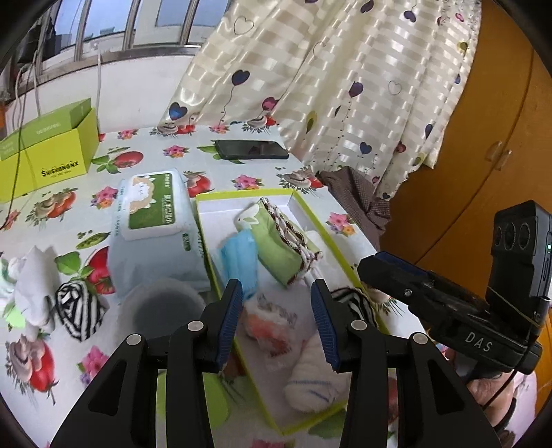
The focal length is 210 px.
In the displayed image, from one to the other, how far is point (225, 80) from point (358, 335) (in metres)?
0.509

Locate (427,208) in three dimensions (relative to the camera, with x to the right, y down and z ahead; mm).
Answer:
(676, -103, 758)

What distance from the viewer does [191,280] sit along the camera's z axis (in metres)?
0.183

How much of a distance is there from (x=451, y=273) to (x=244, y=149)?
94.8cm

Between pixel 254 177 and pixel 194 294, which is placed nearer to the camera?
pixel 194 294

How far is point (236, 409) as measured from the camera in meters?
0.138

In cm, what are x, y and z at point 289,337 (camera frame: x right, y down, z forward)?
(1.4, 9.7, 17.6)

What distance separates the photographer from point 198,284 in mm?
187

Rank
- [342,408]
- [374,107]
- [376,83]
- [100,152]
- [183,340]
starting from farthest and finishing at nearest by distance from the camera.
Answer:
[374,107]
[376,83]
[100,152]
[342,408]
[183,340]

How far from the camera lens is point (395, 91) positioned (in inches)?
19.61

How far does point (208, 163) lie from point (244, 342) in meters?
0.327

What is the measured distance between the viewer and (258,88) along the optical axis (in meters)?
0.429

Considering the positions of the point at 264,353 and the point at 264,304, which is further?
the point at 264,304

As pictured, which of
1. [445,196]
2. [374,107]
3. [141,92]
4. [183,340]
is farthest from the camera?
[445,196]

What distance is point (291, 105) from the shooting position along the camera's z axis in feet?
1.702

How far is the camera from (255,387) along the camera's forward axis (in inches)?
5.39

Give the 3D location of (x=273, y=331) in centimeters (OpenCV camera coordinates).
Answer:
(-0.1, 8.7, 17.1)

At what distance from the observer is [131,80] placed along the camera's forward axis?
0.313m

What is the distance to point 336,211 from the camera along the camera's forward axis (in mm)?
373

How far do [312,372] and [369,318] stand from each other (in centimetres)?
9.3

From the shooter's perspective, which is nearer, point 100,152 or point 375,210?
point 100,152

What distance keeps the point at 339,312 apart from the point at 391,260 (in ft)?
0.373

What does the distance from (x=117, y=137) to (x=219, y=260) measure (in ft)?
1.464
